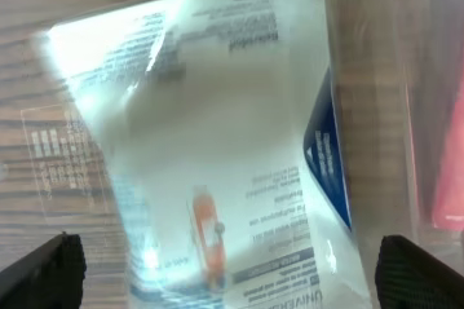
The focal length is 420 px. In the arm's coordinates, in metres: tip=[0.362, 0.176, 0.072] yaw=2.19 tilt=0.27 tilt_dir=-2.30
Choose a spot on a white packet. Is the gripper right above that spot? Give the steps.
White packet: pixel (191, 69)
Where the gripper would land: (230, 205)
Gap right in the image ≈ -0.012 m
Gap up in the image ≈ 0.040 m
Image right, in the arm's axes = (cos(yaw), sin(yaw)) = (cos(2.19), sin(2.19)) = (-0.580, 0.814)
Image up, in the arm's axes = (-sin(yaw), cos(yaw)) = (-0.814, -0.580)
Move = gap right × image right + gap up × image up = -0.012 × (-0.580, 0.814) + 0.040 × (-0.814, -0.580) = (-0.026, -0.033) m
New position = tip + move = (0.362, 0.176) + (-0.026, -0.033) = (0.336, 0.143) m
Distance to move = √((-0.026)² + (-0.033)²) = 0.042 m
Lined up (within 0.02 m)? 0.042 ≥ 0.02, so no
